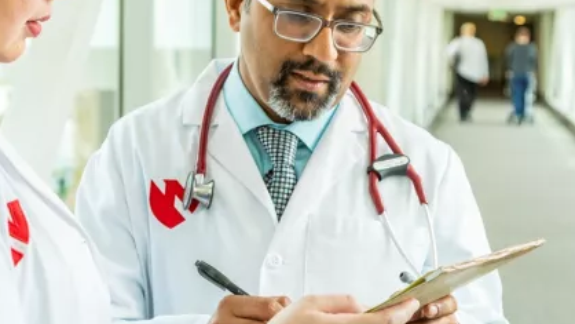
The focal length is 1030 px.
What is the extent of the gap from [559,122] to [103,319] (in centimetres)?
2099

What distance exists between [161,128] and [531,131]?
1703cm

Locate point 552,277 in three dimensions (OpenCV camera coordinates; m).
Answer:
(1.68, 0.73, 6.74)

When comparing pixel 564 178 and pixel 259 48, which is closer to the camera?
pixel 259 48

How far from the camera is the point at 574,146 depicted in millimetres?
15973

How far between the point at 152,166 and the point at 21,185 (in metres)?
0.73

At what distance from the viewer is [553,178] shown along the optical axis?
11.8 metres

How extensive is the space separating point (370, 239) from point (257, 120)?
1.04 ft

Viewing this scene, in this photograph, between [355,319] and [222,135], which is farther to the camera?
[222,135]

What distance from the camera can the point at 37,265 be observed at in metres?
1.09

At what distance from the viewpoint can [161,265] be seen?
1.82 meters

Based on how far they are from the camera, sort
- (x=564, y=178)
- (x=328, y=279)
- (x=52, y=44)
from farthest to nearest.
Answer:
1. (x=564, y=178)
2. (x=52, y=44)
3. (x=328, y=279)

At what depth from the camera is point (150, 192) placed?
183 centimetres

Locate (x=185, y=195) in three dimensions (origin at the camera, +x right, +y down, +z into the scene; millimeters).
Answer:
(-182, 59, 1828)

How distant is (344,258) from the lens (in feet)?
5.79

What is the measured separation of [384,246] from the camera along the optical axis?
5.83ft

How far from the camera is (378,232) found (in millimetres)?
1778

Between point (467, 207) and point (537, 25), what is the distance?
124 feet

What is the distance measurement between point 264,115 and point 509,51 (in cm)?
1877

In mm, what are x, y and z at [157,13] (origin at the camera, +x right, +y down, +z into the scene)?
(-618, -708, 4880)

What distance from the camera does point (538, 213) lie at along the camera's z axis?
9190 mm

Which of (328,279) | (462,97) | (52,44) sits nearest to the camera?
(328,279)
